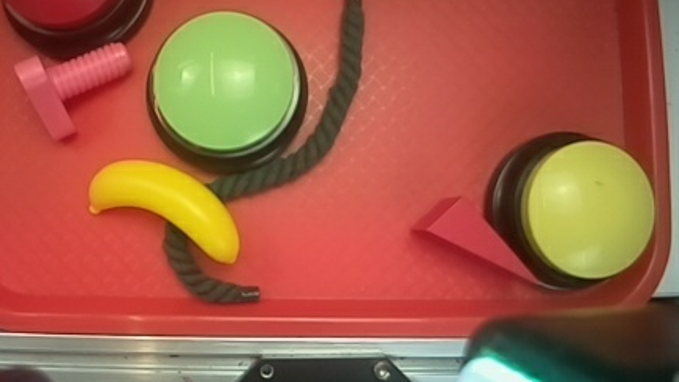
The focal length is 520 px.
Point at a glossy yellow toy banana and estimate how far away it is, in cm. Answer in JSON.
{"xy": [168, 207], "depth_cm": 26.0}
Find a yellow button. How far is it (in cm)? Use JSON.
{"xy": [588, 210], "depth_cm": 25.3}
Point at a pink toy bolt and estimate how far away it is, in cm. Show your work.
Position in the image: (70, 84)
Endpoints: (32, 105), (129, 57)
Apparent size = sqrt((129 - 32)^2 + (105 - 57)^2) = 108 px
Real size ≈ 5.6 cm
Depth = focal length * real size / apparent size = 520 * 5.6 / 108 = 27.0 cm
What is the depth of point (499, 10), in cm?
29.0
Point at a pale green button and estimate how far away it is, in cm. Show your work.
Position in the image: (225, 84)
Endpoints: (162, 51), (292, 116)
Apparent size = sqrt((292 - 162)^2 + (116 - 51)^2) = 145 px
Real size ≈ 7.2 cm
Depth = focal length * real size / apparent size = 520 * 7.2 / 145 = 25.8 cm
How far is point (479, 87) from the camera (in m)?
0.288
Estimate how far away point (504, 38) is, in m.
0.290
